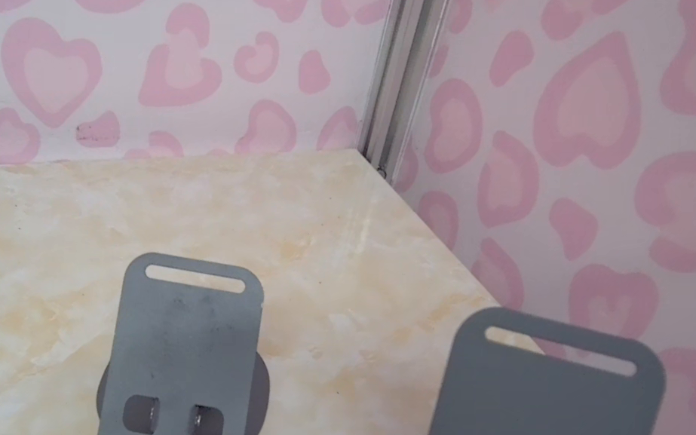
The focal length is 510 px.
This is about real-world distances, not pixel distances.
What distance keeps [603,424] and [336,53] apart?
1.265 ft

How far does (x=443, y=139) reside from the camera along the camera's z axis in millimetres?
486

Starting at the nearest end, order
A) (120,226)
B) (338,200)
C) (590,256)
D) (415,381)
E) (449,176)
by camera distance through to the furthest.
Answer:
(415,381), (120,226), (590,256), (338,200), (449,176)

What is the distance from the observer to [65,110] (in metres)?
0.395

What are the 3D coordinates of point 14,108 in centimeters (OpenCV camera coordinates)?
(-26.6, -8.5, 37.5)

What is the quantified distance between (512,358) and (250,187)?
28.1cm

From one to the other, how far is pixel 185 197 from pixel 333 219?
0.112 meters

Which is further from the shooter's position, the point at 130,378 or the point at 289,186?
the point at 289,186

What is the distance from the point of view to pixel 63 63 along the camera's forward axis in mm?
379

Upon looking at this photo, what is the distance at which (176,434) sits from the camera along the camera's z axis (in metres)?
0.185

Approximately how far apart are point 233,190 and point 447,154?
19.3 centimetres

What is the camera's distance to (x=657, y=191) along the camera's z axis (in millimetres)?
337

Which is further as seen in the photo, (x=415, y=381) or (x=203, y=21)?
(x=203, y=21)

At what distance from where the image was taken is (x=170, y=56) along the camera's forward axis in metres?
0.417

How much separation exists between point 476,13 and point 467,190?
12.6 cm

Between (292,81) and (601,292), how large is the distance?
28.6 centimetres

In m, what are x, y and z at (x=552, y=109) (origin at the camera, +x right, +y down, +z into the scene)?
(0.129, -0.063, 0.395)

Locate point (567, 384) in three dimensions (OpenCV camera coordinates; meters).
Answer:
(0.062, 0.047, 0.161)

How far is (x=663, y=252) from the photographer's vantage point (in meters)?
0.333

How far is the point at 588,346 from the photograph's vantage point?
0.538ft

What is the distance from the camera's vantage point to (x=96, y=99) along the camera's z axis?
1.323 feet

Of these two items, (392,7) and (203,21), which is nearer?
(203,21)

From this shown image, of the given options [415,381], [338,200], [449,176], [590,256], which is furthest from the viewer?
[449,176]
